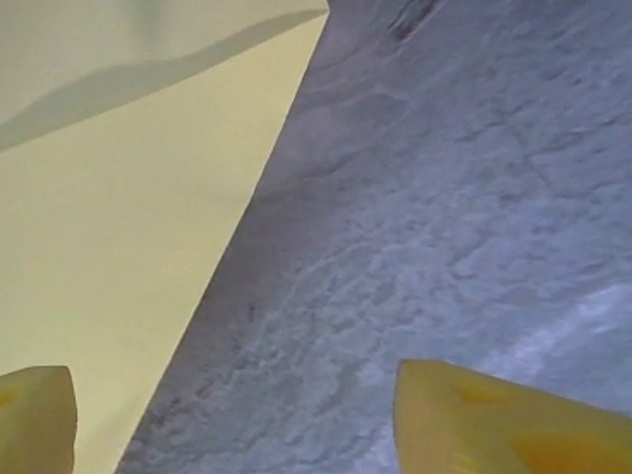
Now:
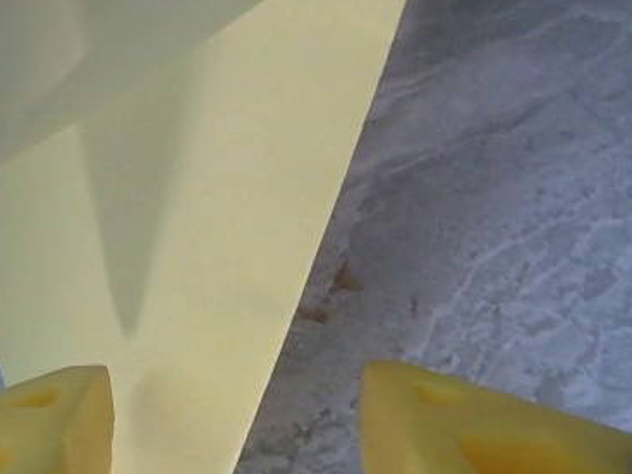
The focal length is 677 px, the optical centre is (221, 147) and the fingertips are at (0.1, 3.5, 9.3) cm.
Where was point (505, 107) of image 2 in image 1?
[325, 157]
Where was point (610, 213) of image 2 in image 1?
[395, 240]
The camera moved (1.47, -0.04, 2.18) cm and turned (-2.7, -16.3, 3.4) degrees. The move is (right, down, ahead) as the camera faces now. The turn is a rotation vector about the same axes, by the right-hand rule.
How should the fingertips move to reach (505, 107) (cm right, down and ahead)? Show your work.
Match in image 1: (325, 157)
Lens distortion: small, but the parallax is too slight for a reliable depth
Depth ≈ 10.5 cm
Right of the camera = (x − centre x) × depth ÷ focal length = (505 − 221) × 10.5 ÷ 677 = 4.4 cm
Down from the camera = (y − centre y) × depth ÷ focal length = (107 − 147) × 10.5 ÷ 677 = -0.6 cm
Offset = (right, down, depth) − fingertips = (4.4, -0.6, 10.5) − (0.1, 3.5, 9.3) = (4.3, -4.1, 1.2) cm
Is that point where the fingertips would close? no
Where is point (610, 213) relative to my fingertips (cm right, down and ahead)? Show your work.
Match in image 1: (395, 240)
Lens distortion: small, but the parallax is too slight for a reliable depth
Depth ≈ 10.1 cm
Right of the camera = (x − centre x) × depth ÷ focal length = (610 − 221) × 10.1 ÷ 677 = 5.8 cm
Down from the camera = (y − centre y) × depth ÷ focal length = (213 − 147) × 10.1 ÷ 677 = 1.0 cm
Offset = (right, down, depth) − fingertips = (5.8, 1.0, 10.1) − (0.1, 3.5, 9.3) = (5.7, -2.5, 0.8) cm
Is that point where the fingertips would close? no
